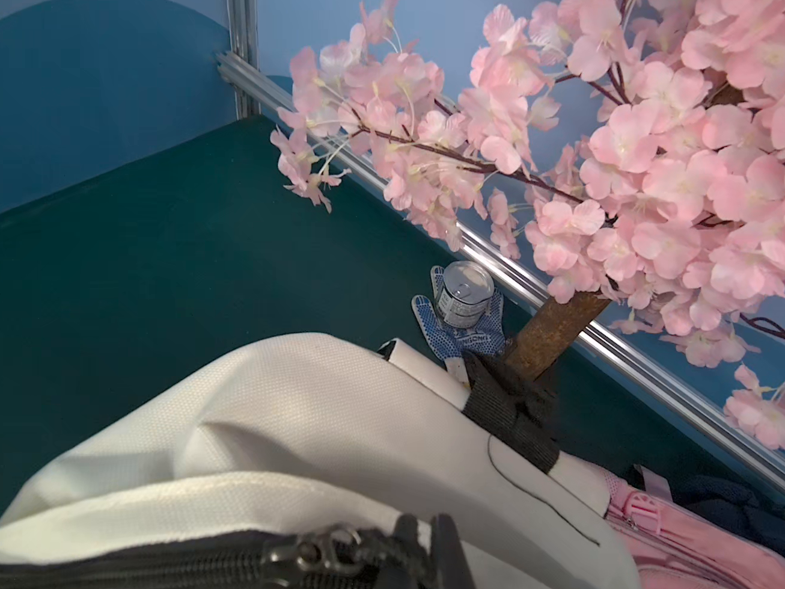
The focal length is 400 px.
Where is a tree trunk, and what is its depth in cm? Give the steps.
Pixel: (555, 333)
Edges: (537, 312), (571, 344)
Size in pixels = √((571 - 537)² + (344 - 312)²) = 47 px
True size ≈ 5.2 cm
Distance = focal length · true size / size in pixels = 400 · 5.2 / 47 = 44.3 cm
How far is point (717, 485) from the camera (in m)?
0.539
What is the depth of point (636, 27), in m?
0.234
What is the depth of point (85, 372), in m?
0.461
